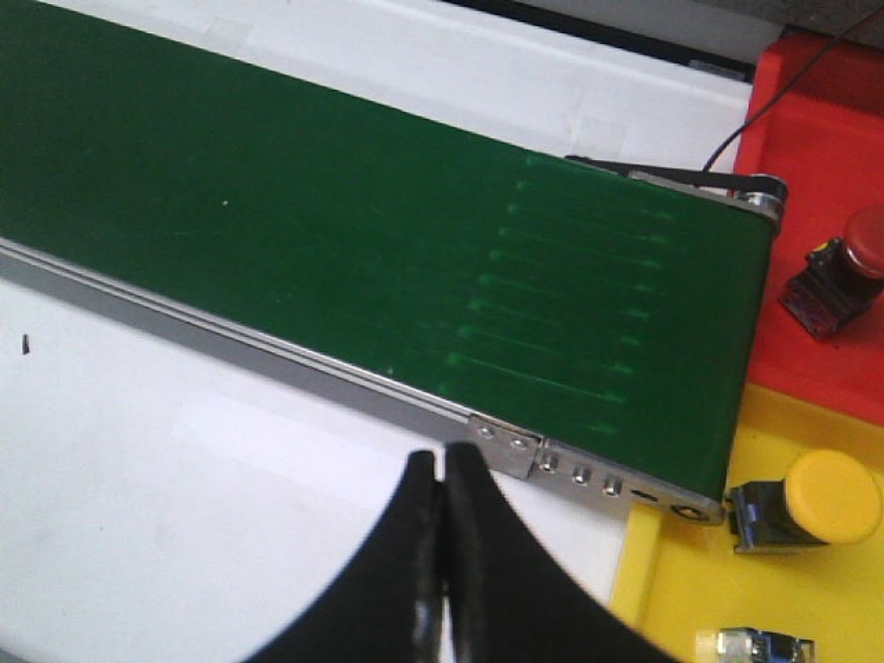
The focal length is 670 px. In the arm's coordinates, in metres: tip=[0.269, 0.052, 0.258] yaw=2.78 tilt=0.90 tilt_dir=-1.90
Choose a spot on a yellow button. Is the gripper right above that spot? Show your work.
Yellow button: at (833, 496)
Spot straight below the gripper: (473, 624)
Gap right in the picture ≈ 0.145 m
Gap up in the picture ≈ 0.040 m
Picture right, in the arm's axes = (cos(yaw), sin(yaw)) = (cos(2.78), sin(2.78)) = (-0.935, 0.354)
Picture up, in the arm's axes = (-sin(yaw), cos(yaw)) = (-0.354, -0.935)
Move = gap right · picture right + gap up · picture up = 0.145 · (-0.935, 0.354) + 0.040 · (-0.354, -0.935) = (-0.150, 0.014) m
New position = tip + move = (0.269, 0.052) + (-0.150, 0.014) = (0.119, 0.066) m
Distance to move = √((-0.150)² + 0.014²) = 0.151 m
Lined up (within 0.02 m)? 0.151 ≥ 0.02, so no
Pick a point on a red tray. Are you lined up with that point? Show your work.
Red tray: at (821, 137)
Spot straight below the gripper: (473, 624)
Gap right in the picture ≈ 0.241 m
Gap up in the picture ≈ 0.289 m
Picture right, in the arm's axes = (cos(yaw), sin(yaw)) = (cos(2.78), sin(2.78)) = (-0.935, 0.354)
Picture up, in the arm's axes = (-sin(yaw), cos(yaw)) = (-0.354, -0.935)
Move = gap right · picture right + gap up · picture up = 0.241 · (-0.935, 0.354) + 0.289 · (-0.354, -0.935) = (-0.328, -0.185) m
New position = tip + move = (0.269, 0.052) + (-0.328, -0.185) = (-0.059, -0.133) m
Distance to move = √((-0.328)² + (-0.185)²) = 0.377 m
Lined up (within 0.02 m)? 0.377 ≥ 0.02, so no
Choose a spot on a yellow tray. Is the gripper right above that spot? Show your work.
Yellow tray: at (683, 587)
Spot straight below the gripper: (473, 624)
Gap right in the picture ≈ 0.100 m
Gap up in the picture ≈ 0.021 m
Picture right, in the arm's axes = (cos(yaw), sin(yaw)) = (cos(2.78), sin(2.78)) = (-0.935, 0.354)
Picture up, in the arm's axes = (-sin(yaw), cos(yaw)) = (-0.354, -0.935)
Move = gap right · picture right + gap up · picture up = 0.100 · (-0.935, 0.354) + 0.021 · (-0.354, -0.935) = (-0.101, 0.016) m
New position = tip + move = (0.269, 0.052) + (-0.101, 0.016) = (0.168, 0.068) m
Distance to move = √((-0.101)² + 0.016²) = 0.102 m
Lined up (within 0.02 m)? 0.102 ≥ 0.02, so no
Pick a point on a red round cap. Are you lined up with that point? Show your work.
Red round cap: at (863, 234)
Spot straight below the gripper: (473, 624)
Gap right in the picture ≈ 0.195 m
Gap up in the picture ≈ 0.161 m
Picture right, in the arm's axes = (cos(yaw), sin(yaw)) = (cos(2.78), sin(2.78)) = (-0.935, 0.354)
Picture up, in the arm's axes = (-sin(yaw), cos(yaw)) = (-0.354, -0.935)
Move = gap right · picture right + gap up · picture up = 0.195 · (-0.935, 0.354) + 0.161 · (-0.354, -0.935) = (-0.239, -0.082) m
New position = tip + move = (0.269, 0.052) + (-0.239, -0.082) = (0.030, -0.030) m
Distance to move = √((-0.239)² + (-0.082)²) = 0.253 m
Lined up (within 0.02 m)? 0.253 ≥ 0.02, so no
